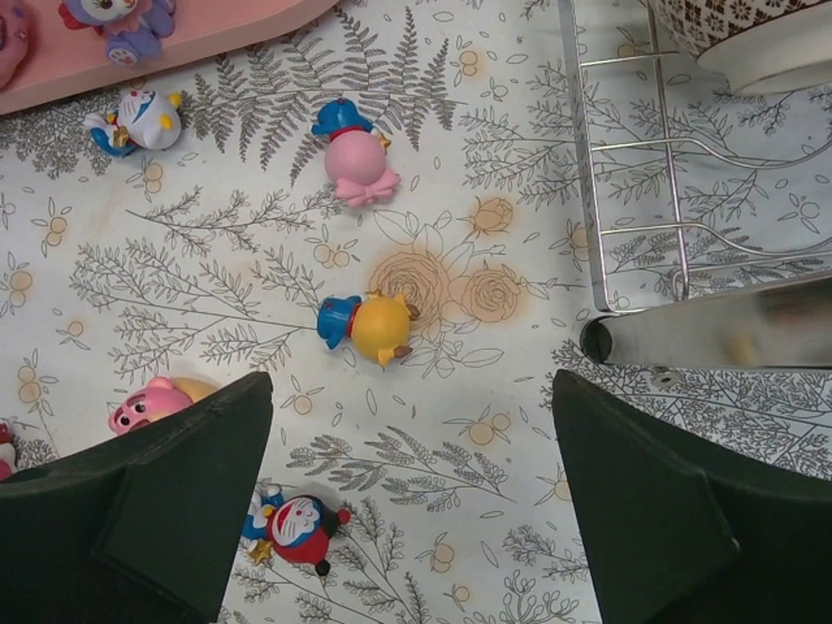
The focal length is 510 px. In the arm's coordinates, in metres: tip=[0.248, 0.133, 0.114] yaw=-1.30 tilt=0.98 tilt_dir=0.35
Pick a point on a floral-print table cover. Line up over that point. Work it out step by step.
Floral-print table cover: pixel (186, 260)
Where the gripper would land: (437, 379)
Error right in the image ≈ -0.132 m
Error up in the image ≈ 0.062 m
Image right, in the arm's axes = (cos(yaw), sin(yaw)) = (cos(-1.30), sin(-1.30)) = (0.267, -0.964)
Image up, in the arm's axes = (-sin(yaw), cos(yaw)) = (0.964, 0.267)
Move = error right × image right + error up × image up = -0.132 × (0.267, -0.964) + 0.062 × (0.964, 0.267) = (0.025, 0.144) m
Target = tip + move = (0.248, 0.133) + (0.025, 0.144) = (0.273, 0.277) m
Length of the move = √(0.025² + 0.144²) = 0.146 m
Lined up to begin with (within 0.02 m)? 0.146 ≥ 0.02, so no
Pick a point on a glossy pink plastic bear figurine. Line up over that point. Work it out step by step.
Glossy pink plastic bear figurine: pixel (356, 152)
Where the gripper would land: (437, 379)
Error right in the image ≈ -0.035 m
Error up in the image ≈ 0.104 m
Image right, in the arm's axes = (cos(yaw), sin(yaw)) = (cos(-1.30), sin(-1.30)) = (0.267, -0.964)
Image up, in the arm's axes = (-sin(yaw), cos(yaw)) = (0.964, 0.267)
Move = error right × image right + error up × image up = -0.035 × (0.267, -0.964) + 0.104 × (0.964, 0.267) = (0.091, 0.062) m
Target = tip + move = (0.248, 0.133) + (0.091, 0.062) = (0.339, 0.195) m
Length of the move = √(0.091² + 0.062²) = 0.110 m
Lined up to begin with (within 0.02 m)? 0.110 ≥ 0.02, so no
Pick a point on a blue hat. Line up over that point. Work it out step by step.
Blue hat: pixel (336, 311)
Where the gripper would land: (437, 379)
Error right in the image ≈ -0.045 m
Error up in the image ≈ 0.031 m
Image right, in the arm's axes = (cos(yaw), sin(yaw)) = (cos(-1.30), sin(-1.30)) = (0.267, -0.964)
Image up, in the arm's axes = (-sin(yaw), cos(yaw)) = (0.964, 0.267)
Move = error right × image right + error up × image up = -0.045 × (0.267, -0.964) + 0.031 × (0.964, 0.267) = (0.018, 0.052) m
Target = tip + move = (0.248, 0.133) + (0.018, 0.052) = (0.266, 0.185) m
Length of the move = √(0.018² + 0.052²) = 0.055 m
Lined up to begin with (within 0.02 m)? 0.055 ≥ 0.02, so no
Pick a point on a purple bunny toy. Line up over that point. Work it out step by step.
Purple bunny toy: pixel (134, 25)
Where the gripper would land: (437, 379)
Error right in the image ≈ -0.133 m
Error up in the image ≈ 0.158 m
Image right, in the arm's axes = (cos(yaw), sin(yaw)) = (cos(-1.30), sin(-1.30)) = (0.267, -0.964)
Image up, in the arm's axes = (-sin(yaw), cos(yaw)) = (0.964, 0.267)
Move = error right × image right + error up × image up = -0.133 × (0.267, -0.964) + 0.158 × (0.964, 0.267) = (0.117, 0.170) m
Target = tip + move = (0.248, 0.133) + (0.117, 0.170) = (0.365, 0.303) m
Length of the move = √(0.117² + 0.170²) = 0.206 m
Lined up to begin with (within 0.02 m)? 0.206 ≥ 0.02, so no
